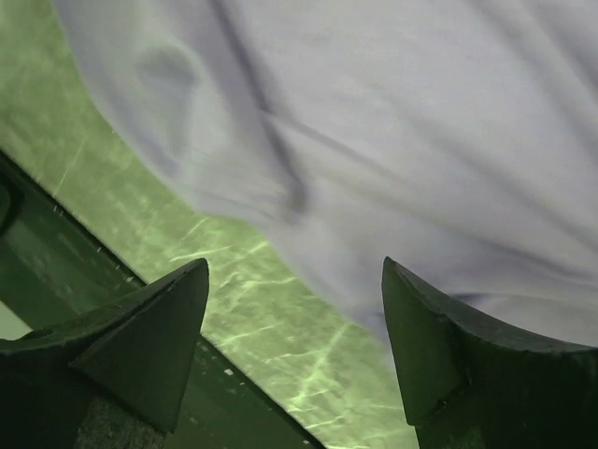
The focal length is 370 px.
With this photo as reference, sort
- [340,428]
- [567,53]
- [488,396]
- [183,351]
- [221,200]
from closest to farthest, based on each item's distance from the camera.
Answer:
[488,396] → [183,351] → [567,53] → [221,200] → [340,428]

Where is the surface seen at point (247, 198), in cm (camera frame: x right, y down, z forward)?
(-3.8, -1.5, 23.5)

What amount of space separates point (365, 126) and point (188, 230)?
13.9 centimetres

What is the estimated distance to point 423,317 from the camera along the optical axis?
0.307ft

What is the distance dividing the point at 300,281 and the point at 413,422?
142 millimetres

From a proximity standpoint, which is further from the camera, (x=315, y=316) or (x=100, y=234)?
(x=100, y=234)

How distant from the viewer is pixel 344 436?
0.873 feet

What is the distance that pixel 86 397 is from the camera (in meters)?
0.07

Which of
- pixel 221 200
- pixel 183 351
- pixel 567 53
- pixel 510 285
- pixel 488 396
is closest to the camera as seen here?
pixel 488 396

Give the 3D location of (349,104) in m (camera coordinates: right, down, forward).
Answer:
(0.024, -0.065, 0.203)

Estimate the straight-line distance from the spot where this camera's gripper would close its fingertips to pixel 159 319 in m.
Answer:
0.06

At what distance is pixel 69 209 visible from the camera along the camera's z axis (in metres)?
0.28

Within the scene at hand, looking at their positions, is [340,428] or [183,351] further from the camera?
[340,428]

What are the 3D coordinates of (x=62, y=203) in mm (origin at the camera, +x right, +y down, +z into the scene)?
(-189, -15, 281)

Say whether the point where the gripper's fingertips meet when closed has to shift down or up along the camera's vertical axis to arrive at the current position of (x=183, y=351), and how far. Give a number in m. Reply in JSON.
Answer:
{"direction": "down", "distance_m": 0.024}

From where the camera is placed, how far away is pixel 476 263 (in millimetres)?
207

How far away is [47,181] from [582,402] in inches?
13.19

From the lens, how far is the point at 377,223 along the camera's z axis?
0.22 meters

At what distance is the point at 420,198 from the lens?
20.6 cm

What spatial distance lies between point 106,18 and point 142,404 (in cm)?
23.8

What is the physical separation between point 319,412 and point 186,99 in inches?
9.21

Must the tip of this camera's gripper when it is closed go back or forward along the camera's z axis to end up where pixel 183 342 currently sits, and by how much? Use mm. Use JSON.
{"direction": "back", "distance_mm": 30}

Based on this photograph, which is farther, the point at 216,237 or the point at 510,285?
the point at 216,237

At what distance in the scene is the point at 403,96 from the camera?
7.65 inches

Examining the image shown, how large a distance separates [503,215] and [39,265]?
344 millimetres

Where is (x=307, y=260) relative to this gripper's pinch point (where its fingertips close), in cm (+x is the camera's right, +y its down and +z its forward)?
(0.6, 0.6, 8.6)

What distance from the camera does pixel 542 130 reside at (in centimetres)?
18.1
